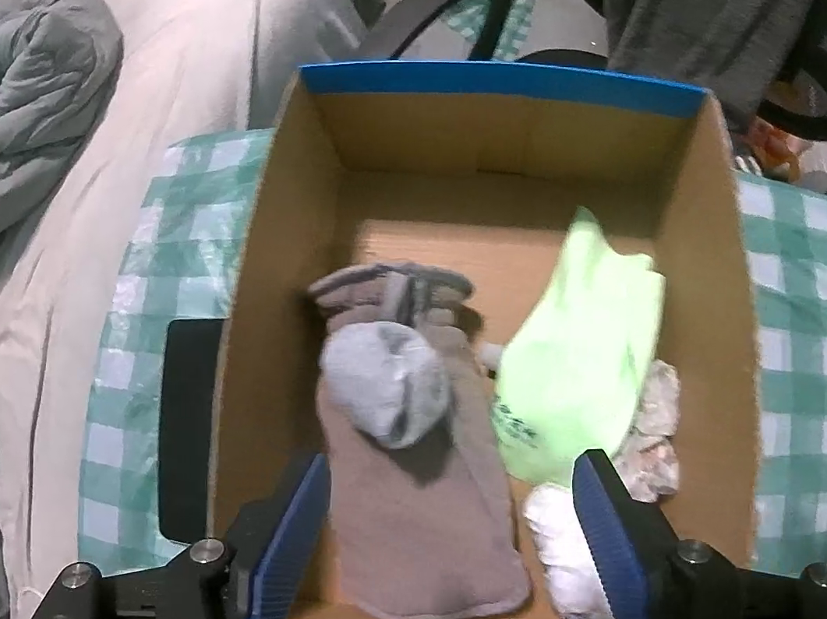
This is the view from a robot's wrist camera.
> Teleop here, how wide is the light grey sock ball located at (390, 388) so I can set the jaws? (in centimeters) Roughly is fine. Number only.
7
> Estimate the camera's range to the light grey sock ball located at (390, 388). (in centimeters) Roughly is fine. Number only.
21
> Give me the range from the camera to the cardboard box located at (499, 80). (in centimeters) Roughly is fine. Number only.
22
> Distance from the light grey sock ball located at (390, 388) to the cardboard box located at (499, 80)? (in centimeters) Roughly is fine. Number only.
16
